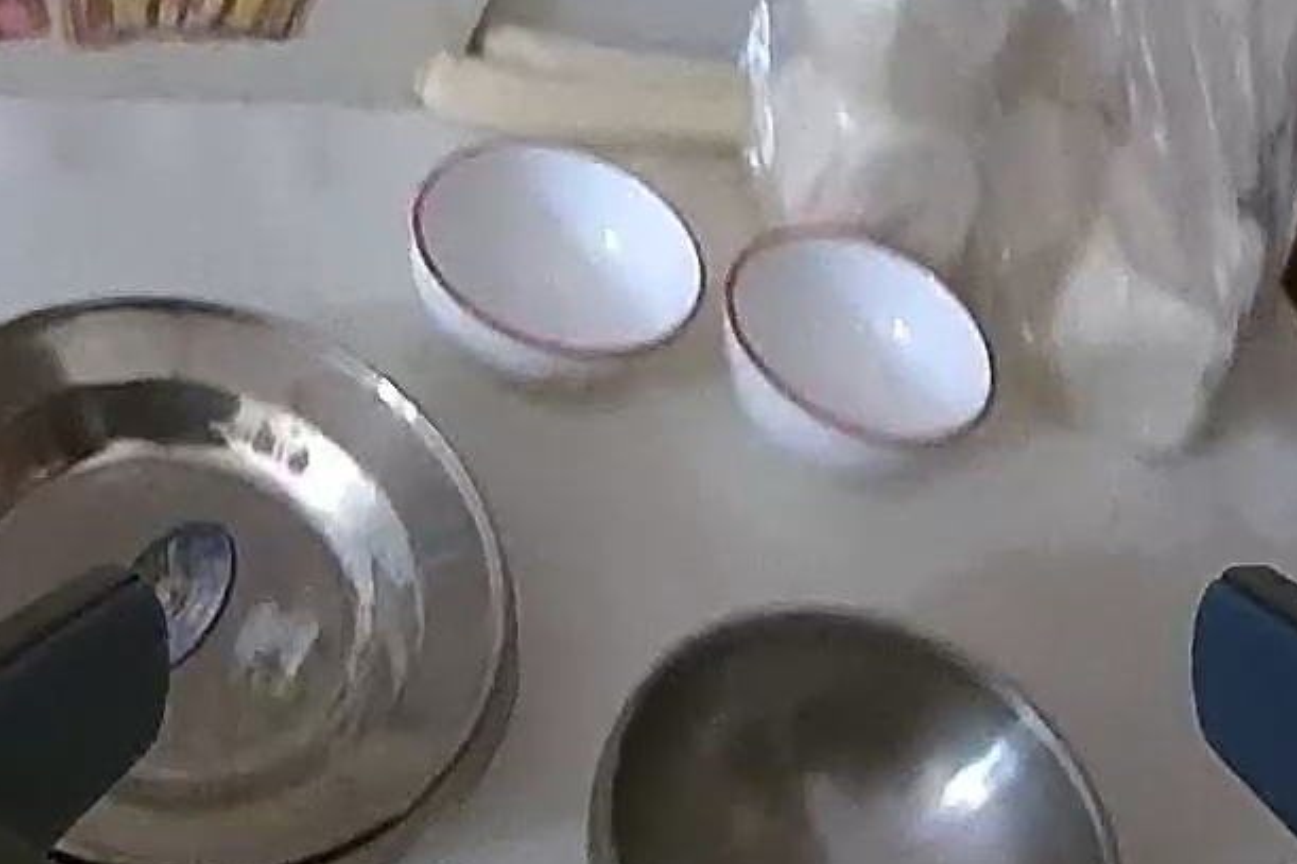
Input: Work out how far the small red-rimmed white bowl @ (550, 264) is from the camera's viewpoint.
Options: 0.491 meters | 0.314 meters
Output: 0.491 meters
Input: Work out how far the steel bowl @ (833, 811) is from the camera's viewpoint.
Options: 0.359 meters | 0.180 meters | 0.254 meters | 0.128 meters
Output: 0.359 meters
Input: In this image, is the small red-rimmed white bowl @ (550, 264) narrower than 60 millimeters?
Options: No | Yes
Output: No
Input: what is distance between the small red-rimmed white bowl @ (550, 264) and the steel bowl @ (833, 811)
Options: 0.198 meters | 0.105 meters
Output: 0.198 meters
